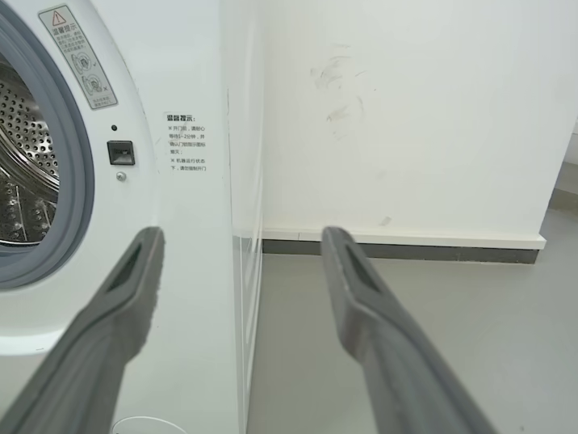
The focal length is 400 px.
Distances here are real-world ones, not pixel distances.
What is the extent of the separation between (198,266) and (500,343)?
0.70 meters

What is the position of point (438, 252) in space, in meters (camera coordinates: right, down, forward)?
(0.380, 0.091, 1.073)

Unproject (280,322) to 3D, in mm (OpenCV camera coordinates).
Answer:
(-20, 226, 860)

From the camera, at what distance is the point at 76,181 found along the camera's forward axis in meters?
0.35

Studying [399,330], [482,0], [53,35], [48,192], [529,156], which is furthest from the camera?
[529,156]

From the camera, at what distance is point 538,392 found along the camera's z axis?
28.49 inches

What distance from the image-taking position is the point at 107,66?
302 millimetres

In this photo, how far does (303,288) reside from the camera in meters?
0.97

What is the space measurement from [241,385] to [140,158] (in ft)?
1.04

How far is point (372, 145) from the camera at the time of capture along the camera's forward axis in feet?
3.11

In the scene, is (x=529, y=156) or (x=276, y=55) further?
(x=529, y=156)

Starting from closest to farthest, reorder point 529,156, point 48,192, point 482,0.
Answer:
point 48,192 → point 482,0 → point 529,156

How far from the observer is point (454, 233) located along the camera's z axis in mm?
1049

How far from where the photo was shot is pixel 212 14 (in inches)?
10.62

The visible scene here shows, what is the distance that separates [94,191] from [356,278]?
32.9 cm

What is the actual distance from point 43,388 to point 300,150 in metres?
0.92

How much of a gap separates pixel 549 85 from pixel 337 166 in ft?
1.52

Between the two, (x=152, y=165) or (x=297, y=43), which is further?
(x=297, y=43)

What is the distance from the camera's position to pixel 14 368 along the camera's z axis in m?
0.44

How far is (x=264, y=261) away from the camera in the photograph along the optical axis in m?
1.07

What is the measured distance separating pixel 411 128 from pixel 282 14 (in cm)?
37.5

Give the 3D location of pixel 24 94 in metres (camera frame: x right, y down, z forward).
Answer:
(-0.490, -0.230, 0.675)
